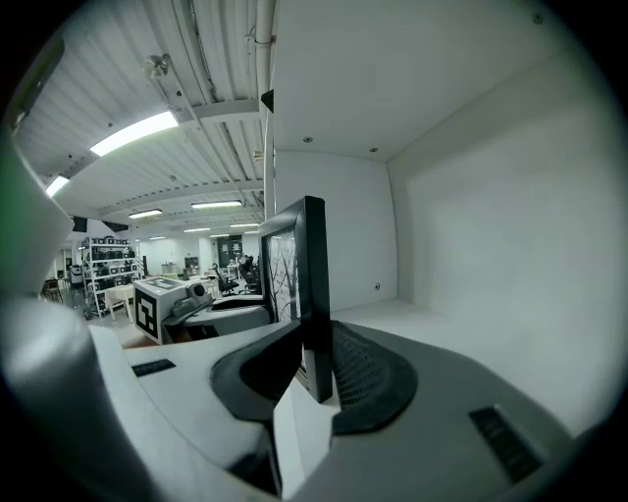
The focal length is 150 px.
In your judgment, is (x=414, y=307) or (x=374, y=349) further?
(x=414, y=307)

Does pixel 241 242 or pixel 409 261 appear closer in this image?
pixel 409 261

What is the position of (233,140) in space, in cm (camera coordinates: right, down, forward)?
(-116.0, -151.8, 162.0)

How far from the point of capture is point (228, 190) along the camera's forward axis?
8.692 feet

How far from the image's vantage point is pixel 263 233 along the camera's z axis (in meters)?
0.146

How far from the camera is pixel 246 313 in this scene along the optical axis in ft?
0.487

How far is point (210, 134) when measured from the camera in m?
1.345

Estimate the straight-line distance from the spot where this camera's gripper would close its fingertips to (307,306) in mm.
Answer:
13

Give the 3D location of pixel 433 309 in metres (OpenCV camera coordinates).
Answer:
(0.210, 0.107, 0.216)

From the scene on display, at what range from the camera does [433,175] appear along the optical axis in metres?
0.194

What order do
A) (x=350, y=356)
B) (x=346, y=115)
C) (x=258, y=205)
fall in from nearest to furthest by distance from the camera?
1. (x=350, y=356)
2. (x=346, y=115)
3. (x=258, y=205)

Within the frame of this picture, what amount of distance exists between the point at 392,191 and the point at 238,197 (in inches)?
134.22

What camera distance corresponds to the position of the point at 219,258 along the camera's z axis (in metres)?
3.327

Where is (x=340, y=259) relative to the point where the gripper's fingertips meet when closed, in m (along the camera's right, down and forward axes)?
(0.052, -0.036, 0.164)

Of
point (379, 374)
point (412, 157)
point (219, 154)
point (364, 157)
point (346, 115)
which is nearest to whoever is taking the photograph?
point (379, 374)

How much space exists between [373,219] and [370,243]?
51mm

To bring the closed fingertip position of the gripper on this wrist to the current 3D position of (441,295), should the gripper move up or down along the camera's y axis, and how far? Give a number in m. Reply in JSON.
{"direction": "down", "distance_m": 0.024}

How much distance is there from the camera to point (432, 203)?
20.7 cm

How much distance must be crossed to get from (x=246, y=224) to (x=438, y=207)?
361.0 centimetres

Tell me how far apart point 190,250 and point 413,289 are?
4.440 metres

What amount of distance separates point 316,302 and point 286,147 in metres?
0.266

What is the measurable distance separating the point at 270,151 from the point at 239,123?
6.348ft

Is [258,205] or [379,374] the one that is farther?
[258,205]

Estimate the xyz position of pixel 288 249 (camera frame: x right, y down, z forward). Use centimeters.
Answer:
(-2.2, 0.0, 11.8)

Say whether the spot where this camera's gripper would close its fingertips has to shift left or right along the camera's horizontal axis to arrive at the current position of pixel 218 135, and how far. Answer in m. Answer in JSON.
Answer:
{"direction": "left", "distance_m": 1.257}

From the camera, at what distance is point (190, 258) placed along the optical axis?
3.114 meters

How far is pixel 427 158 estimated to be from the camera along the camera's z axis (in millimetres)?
195
